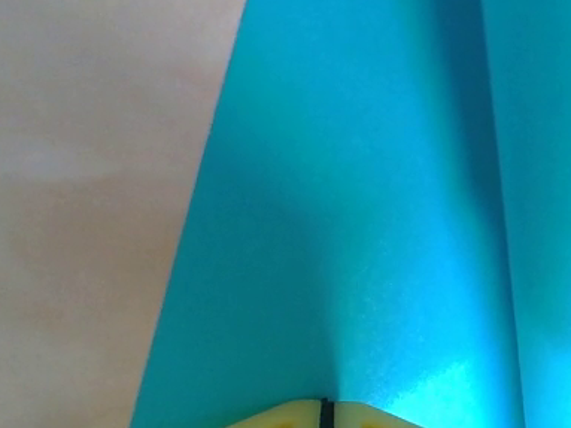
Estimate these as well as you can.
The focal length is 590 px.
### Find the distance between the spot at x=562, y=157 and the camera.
I'd say 0.081 meters.

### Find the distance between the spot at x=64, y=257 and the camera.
I'd say 0.065 meters.

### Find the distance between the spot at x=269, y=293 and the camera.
I'd say 0.077 meters.

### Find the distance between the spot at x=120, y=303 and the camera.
I'd say 0.071 meters.

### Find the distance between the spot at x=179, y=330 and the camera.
I'd say 0.075 meters.

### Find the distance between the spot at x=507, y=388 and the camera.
I'd say 0.104 meters.

